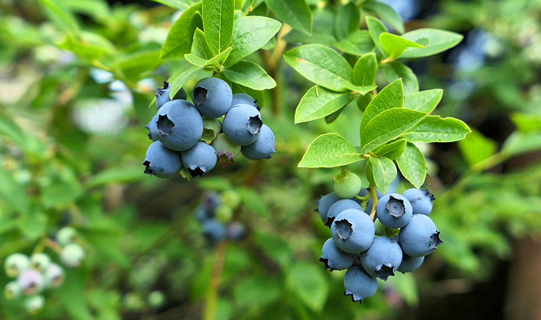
To fit around the blueberry at (179, 125), the fingers should spread 0.015 metres.
The blueberry cluster at (204, 130) has a width of 0.033 metres.
The camera depth at the blueberry at (179, 125) is 0.142 metres.
